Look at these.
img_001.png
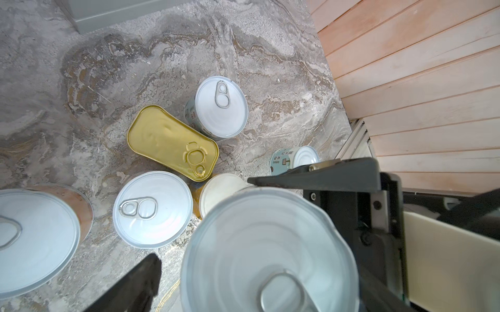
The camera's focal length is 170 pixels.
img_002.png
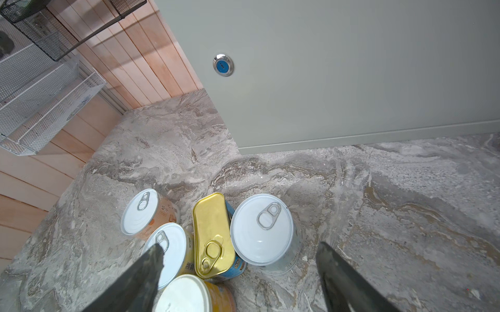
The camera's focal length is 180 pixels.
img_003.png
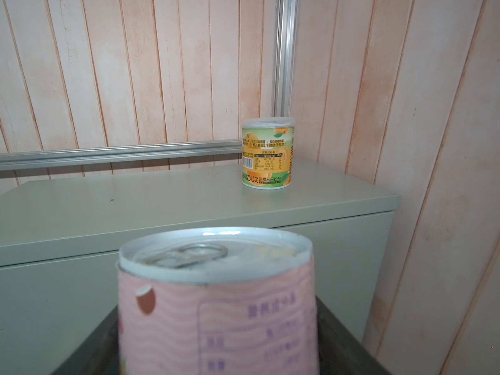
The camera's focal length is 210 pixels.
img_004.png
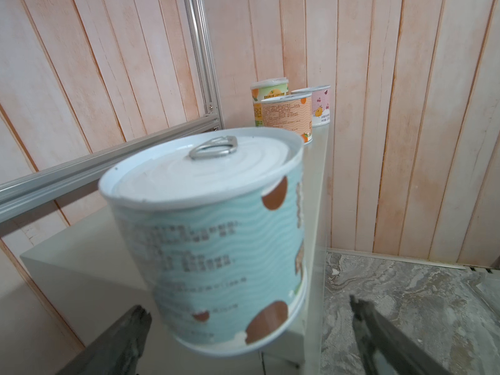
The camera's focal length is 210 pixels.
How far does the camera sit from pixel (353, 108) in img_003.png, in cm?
37.4 centimeters.
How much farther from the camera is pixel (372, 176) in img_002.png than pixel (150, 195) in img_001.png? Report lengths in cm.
5.8 centimeters.
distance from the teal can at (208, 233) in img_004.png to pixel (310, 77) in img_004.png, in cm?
56.6 centimeters.
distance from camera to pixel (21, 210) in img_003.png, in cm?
21.2 centimeters.
